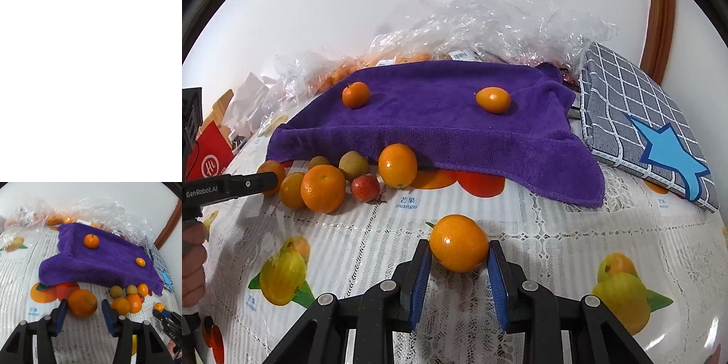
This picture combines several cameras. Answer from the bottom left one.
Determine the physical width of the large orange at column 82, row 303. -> around 0.039 m
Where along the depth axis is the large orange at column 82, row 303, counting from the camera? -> around 0.103 m
